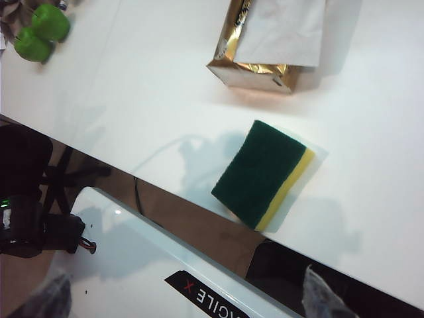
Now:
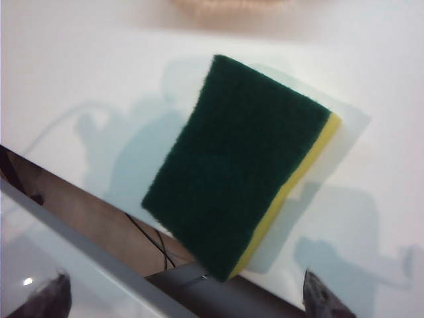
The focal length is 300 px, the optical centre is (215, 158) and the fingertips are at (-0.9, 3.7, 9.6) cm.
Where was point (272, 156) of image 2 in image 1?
[280, 166]
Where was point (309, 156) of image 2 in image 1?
[297, 167]
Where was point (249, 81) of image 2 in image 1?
[270, 132]
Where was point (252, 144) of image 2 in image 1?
[270, 161]
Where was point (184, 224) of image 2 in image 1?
[234, 201]
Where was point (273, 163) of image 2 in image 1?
[280, 170]
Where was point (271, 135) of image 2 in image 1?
[279, 157]
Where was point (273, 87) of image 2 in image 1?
[281, 135]
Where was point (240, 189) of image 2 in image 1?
[264, 182]
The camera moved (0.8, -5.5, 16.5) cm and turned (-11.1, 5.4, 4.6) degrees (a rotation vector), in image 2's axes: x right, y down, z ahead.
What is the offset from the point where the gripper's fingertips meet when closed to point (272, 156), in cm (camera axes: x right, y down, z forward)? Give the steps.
In image 1: (280, 166)
Lens distortion: small
With the camera's turn undone = (280, 166) rotated by (11.1, -5.4, -4.6) degrees = (250, 104)
Parallax in y = 104 - 156 = -52 px
Pixels from centre = 104 - 158 = -54 px
Depth = (focal length · move down - pixels from centre · move ahead) / parallax = (300 · (-5.5) - (-54) · 16.5) / (-52) = (-1650 - (-891)) / (-52) = -759 / (-52) = 14.6 cm
Right of the camera = (x - centre x) · depth / focal length = (272 - 215) · 14.6 / 300 = 2.8 cm
Down from the camera = (y - centre y) · depth / focal length = (156 - 158) · 14.6 / 300 = -0.1 cm
Offset = (right, down, depth) - fingertips = (2.8, -0.1, 14.6) - (-0.9, 3.7, 9.6) = (3.7, -3.8, 5.0) cm
Between the fingers? no
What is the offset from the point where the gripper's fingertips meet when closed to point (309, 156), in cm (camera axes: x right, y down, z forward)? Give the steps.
In image 1: (297, 167)
Lens distortion: small
With the camera's turn undone = (297, 167) rotated by (11.1, -5.4, -4.6) degrees = (266, 103)
Parallax in y = 103 - 156 = -53 px
Pixels from centre = 103 - 158 = -55 px
Depth = (focal length · move down - pixels from centre · move ahead) / parallax = (300 · (-5.5) - (-55) · 16.5) / (-53) = (-1650 - (-907.5)) / (-53) = -742.5 / (-53) = 14.0 cm
Right of the camera = (x - centre x) · depth / focal length = (309 - 215) · 14.0 / 300 = 4.4 cm
Down from the camera = (y - centre y) · depth / focal length = (156 - 158) · 14.0 / 300 = -0.1 cm
Offset = (right, down, depth) - fingertips = (4.4, -0.1, 14.0) - (-0.9, 3.7, 9.6) = (5.3, -3.8, 4.4) cm
Between the fingers? no
